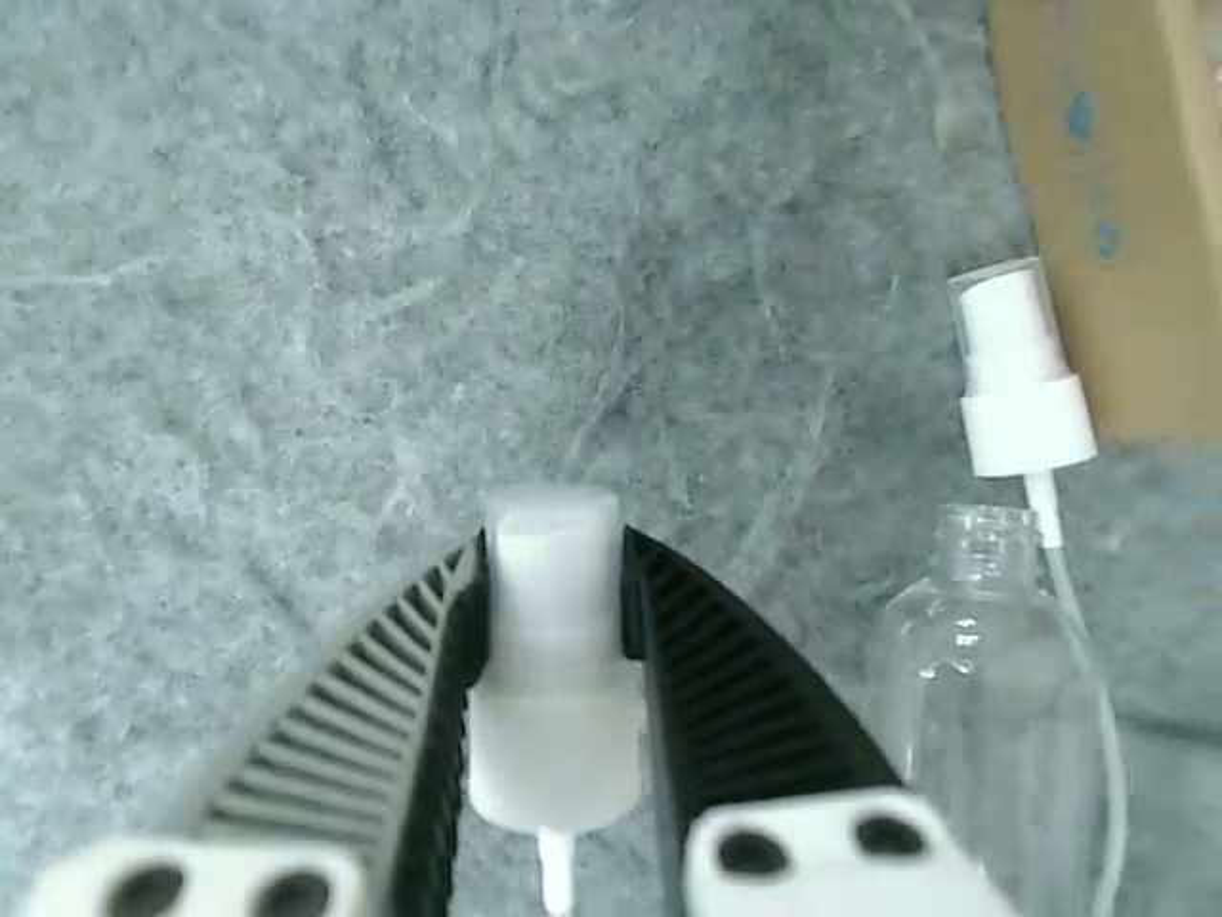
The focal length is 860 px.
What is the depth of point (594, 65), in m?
0.19
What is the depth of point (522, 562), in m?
0.12
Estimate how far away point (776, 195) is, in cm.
18.6
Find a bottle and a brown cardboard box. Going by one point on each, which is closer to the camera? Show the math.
Bottle: pixel (982, 711), depth ≈ 18.6 cm
Brown cardboard box: pixel (1104, 81), depth ≈ 14.5 cm
Comparison: 14.5 < 18.6
Closer: brown cardboard box
